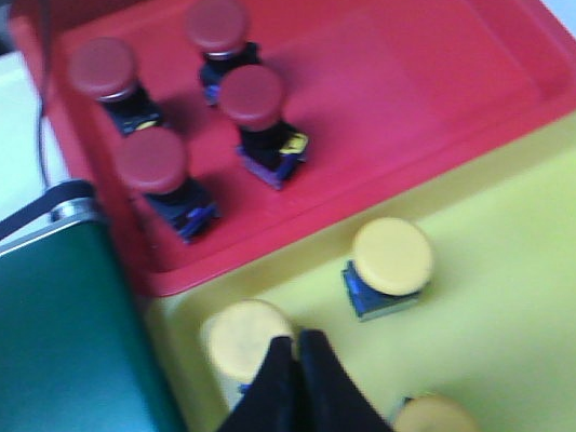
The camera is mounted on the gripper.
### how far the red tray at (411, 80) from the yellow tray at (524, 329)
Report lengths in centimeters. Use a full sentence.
The yellow tray at (524, 329) lies at a distance from the red tray at (411, 80) of about 18.4 centimetres.

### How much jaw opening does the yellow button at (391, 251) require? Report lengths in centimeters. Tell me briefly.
The yellow button at (391, 251) has a width of 3.7 centimetres.

